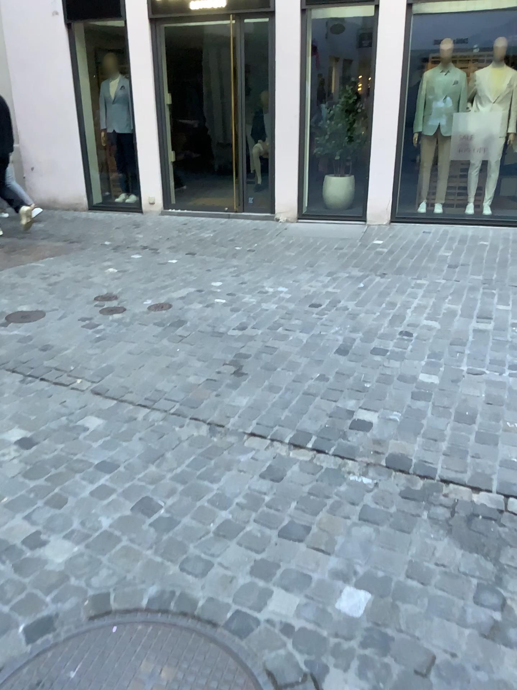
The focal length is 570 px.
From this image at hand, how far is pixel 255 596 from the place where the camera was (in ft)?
5.40

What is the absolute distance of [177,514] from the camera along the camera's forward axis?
6.55ft

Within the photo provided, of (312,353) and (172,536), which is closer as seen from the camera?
(172,536)

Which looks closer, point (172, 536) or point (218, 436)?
point (172, 536)

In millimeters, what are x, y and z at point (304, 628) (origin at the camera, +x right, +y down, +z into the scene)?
(126, 778, 1541)

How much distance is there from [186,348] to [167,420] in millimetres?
815

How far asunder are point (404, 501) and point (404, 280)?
9.51 feet

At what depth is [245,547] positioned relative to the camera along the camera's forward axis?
6.03 ft

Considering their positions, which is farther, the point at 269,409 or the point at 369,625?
the point at 269,409

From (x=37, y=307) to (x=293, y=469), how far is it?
256 cm

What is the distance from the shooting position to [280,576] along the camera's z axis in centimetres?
172

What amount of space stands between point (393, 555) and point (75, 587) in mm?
966

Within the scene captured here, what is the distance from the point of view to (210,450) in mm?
2410

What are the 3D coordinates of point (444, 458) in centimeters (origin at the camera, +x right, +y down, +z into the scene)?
(76, 49, 232)

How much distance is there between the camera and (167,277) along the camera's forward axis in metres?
4.69

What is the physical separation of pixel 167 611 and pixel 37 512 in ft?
2.22

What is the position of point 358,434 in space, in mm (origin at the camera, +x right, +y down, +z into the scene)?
(441, 422, 2518)

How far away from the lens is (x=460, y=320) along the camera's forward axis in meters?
3.77

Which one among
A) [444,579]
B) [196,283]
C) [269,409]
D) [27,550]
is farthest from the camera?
[196,283]

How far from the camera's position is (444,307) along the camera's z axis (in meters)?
4.03

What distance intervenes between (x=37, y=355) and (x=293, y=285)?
2.03 m

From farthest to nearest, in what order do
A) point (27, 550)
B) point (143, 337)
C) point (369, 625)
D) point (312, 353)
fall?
point (143, 337) > point (312, 353) > point (27, 550) > point (369, 625)

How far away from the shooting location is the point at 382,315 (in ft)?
12.7
